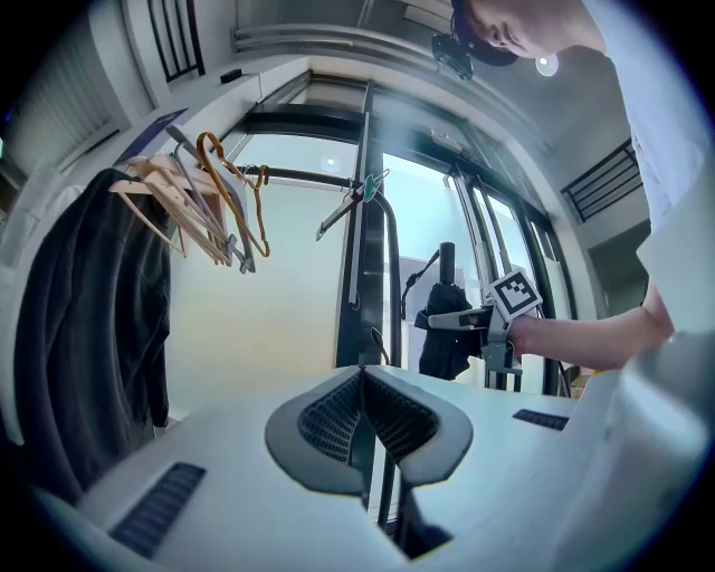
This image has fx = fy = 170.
1. How far apart are the spot at pixel <242, 316> and the umbrella at <445, 351> in real space, point to point, in centimetres? Just the number.
64.7
2. Please report the distance between the lens and the spot at pixel <460, 265>. Report lengths in centimetres. Just the number.
84.2
3. Along the viewing direction, how far away is the spot at pixel <333, 365>, in centimetres? Just the number.
55.5
4. Give me the depth of the spot at pixel <304, 192>. Report lengths in centimetres. Just the number.
76.5
5. Is the spot at pixel <293, 165> or is the umbrella at <445, 351> the farther one from the camera?
spot at pixel <293, 165>
6. Estimate the real-world distance between the spot at pixel <369, 143> and the spot at pixel <491, 149>. Report lengths in centimetres. Just the number.
204.5
